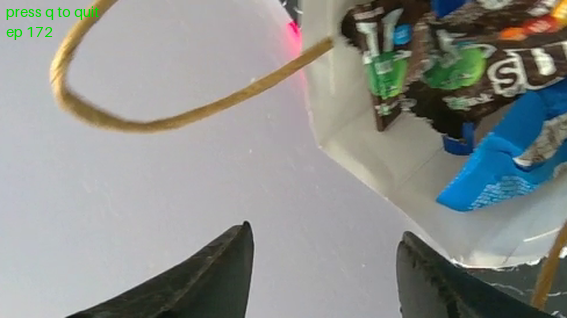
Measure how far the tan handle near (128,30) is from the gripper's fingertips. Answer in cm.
Close to 44.9 centimetres.
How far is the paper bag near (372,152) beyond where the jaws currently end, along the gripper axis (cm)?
5.9 centimetres more.
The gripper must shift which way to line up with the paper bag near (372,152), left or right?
The paper bag near (372,152)? right.
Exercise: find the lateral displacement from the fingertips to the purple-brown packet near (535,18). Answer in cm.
From here, 6.1 centimetres to the right.
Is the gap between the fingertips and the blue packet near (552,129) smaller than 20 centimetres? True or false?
true
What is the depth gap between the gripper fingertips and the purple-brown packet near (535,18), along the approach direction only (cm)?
Still 4.0 centimetres.
